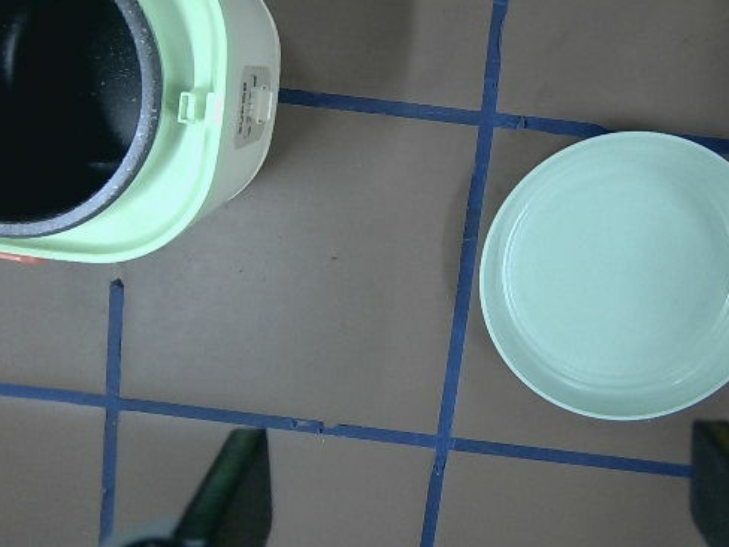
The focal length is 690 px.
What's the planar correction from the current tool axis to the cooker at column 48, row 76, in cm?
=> 23.2 to the left, 10.0 up
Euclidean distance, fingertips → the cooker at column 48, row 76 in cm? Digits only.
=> 35.8
